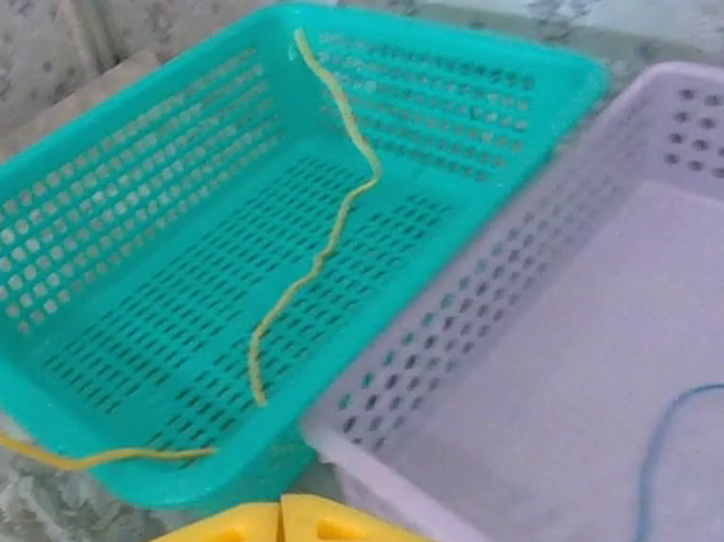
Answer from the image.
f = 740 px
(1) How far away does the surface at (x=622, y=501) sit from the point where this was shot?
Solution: ~14 inches
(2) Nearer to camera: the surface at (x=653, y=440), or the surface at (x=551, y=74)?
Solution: the surface at (x=653, y=440)
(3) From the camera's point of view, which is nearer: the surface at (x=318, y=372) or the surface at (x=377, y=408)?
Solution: the surface at (x=318, y=372)
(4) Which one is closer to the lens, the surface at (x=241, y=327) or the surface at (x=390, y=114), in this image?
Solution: the surface at (x=241, y=327)
